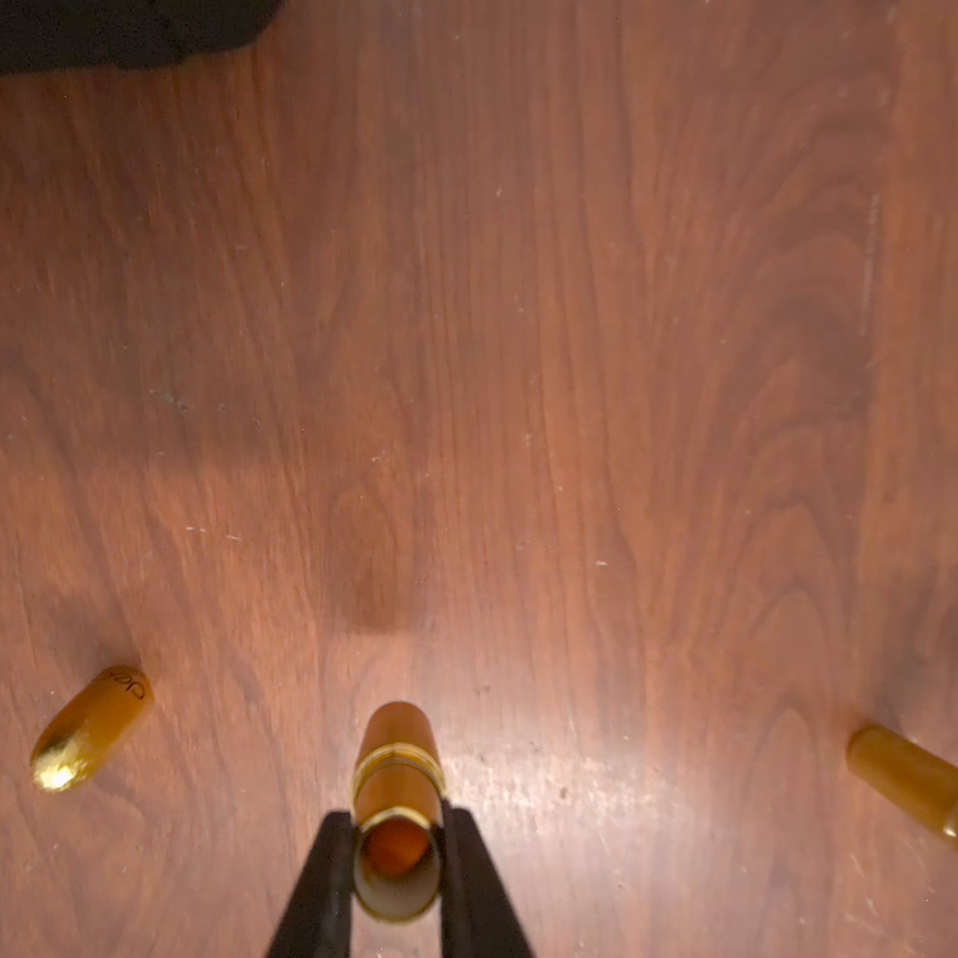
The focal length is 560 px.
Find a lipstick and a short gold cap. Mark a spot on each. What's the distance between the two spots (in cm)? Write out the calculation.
Lipstick: at (395, 762), depth ≈ 9.7 cm
Short gold cap: at (93, 729), depth ≈ 14.8 cm
Gap across the image ≈ 8.2 cm
Depth gap = 14.8 - 9.7 = 5.1 cm
Distance = sqrt(gap across the image^2 + depth gap^2) = sqrt(8.2^2 + 5.1^2) = 9.7 cm
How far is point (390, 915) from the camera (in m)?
0.078
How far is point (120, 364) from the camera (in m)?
0.163
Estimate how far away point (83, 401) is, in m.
0.164
